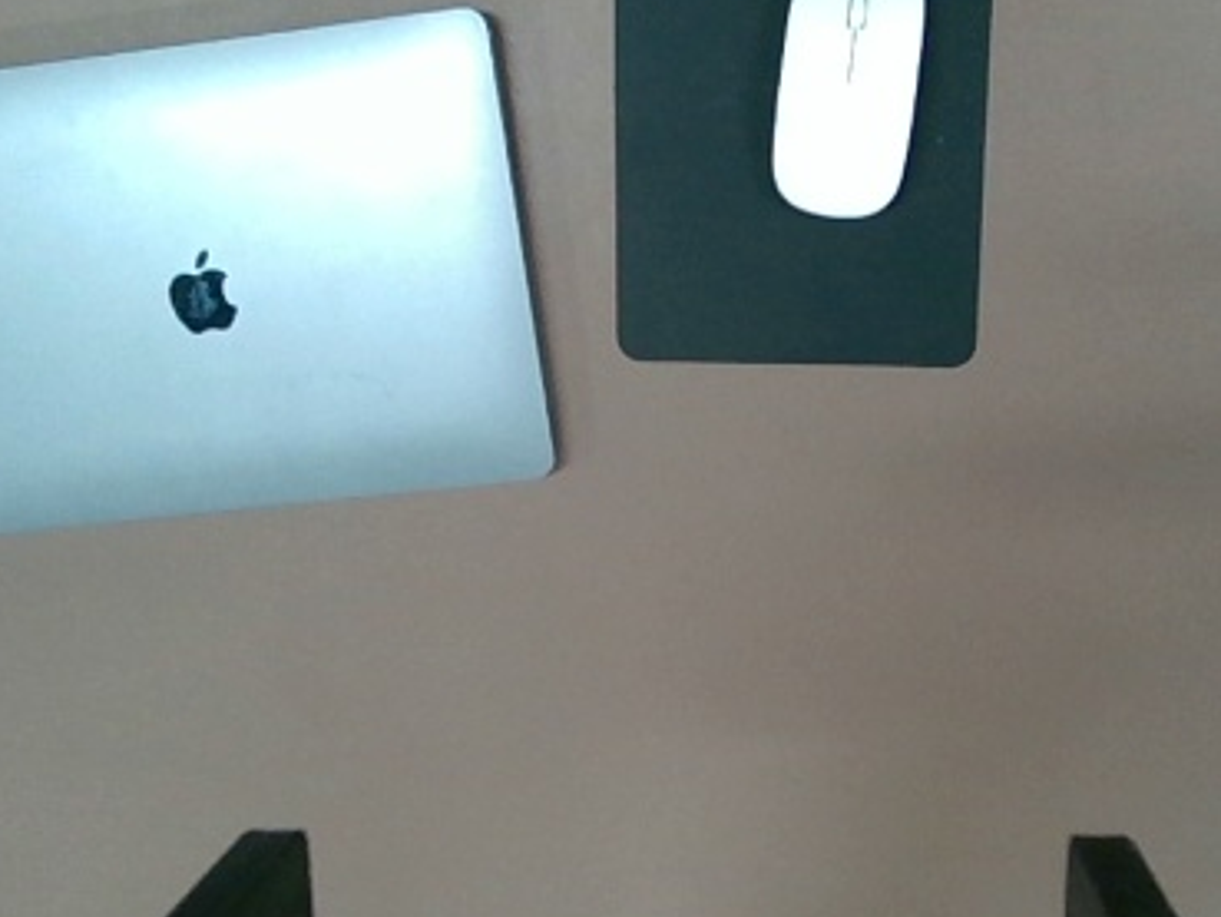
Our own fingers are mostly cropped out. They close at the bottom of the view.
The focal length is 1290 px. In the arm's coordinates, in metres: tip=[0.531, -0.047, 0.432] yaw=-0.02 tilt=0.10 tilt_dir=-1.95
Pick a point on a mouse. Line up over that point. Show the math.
Mouse: pixel (858, 14)
Spot straight below the gripper: (780, 376)
Offset right in the picture: about 0.037 m
Offset up in the picture: about 0.158 m
Picture right, in the arm's axes = (cos(yaw), sin(yaw)) = (cos(-0.02), sin(-0.02)) = (1.000, -0.020)
Picture up, in the arm's axes = (-sin(yaw), cos(yaw)) = (0.020, 1.000)
Move = offset right * picture right + offset up * picture up = 0.037 * (1.000, -0.020) + 0.158 * (0.020, 1.000) = (0.040, 0.157) m
Target = tip + move = (0.531, -0.047) + (0.040, 0.157) = (0.571, 0.110) m
Distance to move = sqrt(0.040^2 + 0.157^2) = 0.162 m
Already lined up (within 0.02 m)? 0.162 >= 0.02, so no
